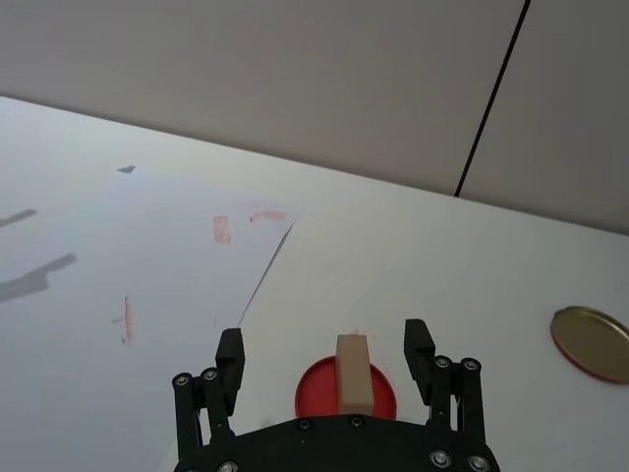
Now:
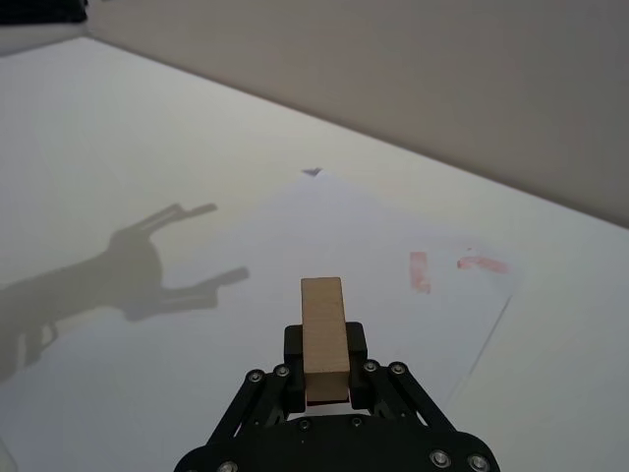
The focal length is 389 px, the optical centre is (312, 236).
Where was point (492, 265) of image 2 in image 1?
[275, 215]
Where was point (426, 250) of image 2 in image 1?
[225, 214]
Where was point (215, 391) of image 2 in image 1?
[55, 347]
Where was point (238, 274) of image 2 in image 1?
[65, 260]
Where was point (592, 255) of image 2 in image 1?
[342, 197]
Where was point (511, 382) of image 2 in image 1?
[285, 286]
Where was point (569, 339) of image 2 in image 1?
[324, 252]
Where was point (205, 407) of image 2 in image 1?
[48, 359]
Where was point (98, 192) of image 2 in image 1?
out of view
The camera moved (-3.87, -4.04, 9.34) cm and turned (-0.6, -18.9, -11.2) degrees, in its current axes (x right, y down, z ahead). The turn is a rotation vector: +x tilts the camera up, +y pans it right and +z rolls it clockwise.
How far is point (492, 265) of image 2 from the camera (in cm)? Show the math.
Match in image 1: (275, 215)
Lens distortion: small
Without the rotation = (275, 215) rotated by (0.6, 18.9, 11.2) degrees = (410, 216)
Shift in x = 410 − 492 = -82 px
Pixels from centre = 410 − 312 = 98 px
Depth = (focal length × move right − pixels from centre × move ahead) / shift = (389 × (-3.87) − 98 × 9.34) / (-82) = (-1505.43 − 915.32) / (-82) = -2420.75 / (-82) = 29.5 cm
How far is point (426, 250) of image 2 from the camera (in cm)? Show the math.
Match in image 1: (225, 214)
Lens distortion: small
Without the rotation = (225, 214) rotated by (0.6, 18.9, 11.2) degrees = (360, 207)
Shift in x = 360 − 426 = -66 px
Pixels from centre = 360 − 312 = 48 px
Depth = (focal length × move right − pixels from centre × move ahead) / shift = (389 × (-3.87) − 48 × 9.34) / (-66) = (-1505.43 − 448.32) / (-66) = -1953.75 / (-66) = 29.6 cm
